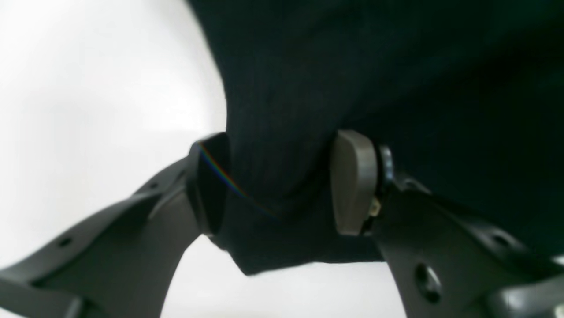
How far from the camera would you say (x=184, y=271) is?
0.182m

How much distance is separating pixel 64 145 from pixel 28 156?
30mm

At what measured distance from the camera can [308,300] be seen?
0.183 meters

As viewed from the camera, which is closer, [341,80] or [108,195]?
[341,80]

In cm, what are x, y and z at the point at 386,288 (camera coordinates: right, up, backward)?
(7.3, -9.3, -17.5)

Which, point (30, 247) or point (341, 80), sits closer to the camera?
point (341, 80)

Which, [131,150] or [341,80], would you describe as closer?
[341,80]

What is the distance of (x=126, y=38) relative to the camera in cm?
14.1

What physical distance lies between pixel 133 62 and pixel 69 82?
1.83 inches

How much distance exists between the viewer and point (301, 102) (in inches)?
4.49

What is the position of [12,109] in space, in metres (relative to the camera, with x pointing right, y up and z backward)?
(-0.183, 0.035, -0.156)

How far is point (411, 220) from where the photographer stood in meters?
0.073

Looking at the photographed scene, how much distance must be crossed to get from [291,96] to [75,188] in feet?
0.548

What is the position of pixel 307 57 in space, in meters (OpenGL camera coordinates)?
(0.009, 0.048, -0.111)

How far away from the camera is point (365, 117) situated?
4.73 inches

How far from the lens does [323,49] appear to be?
0.110m

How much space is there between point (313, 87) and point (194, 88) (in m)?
0.077

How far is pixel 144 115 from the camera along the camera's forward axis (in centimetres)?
15.2

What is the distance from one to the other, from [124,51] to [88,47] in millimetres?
24

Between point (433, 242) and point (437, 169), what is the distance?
0.086 meters

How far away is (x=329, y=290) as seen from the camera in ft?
0.587
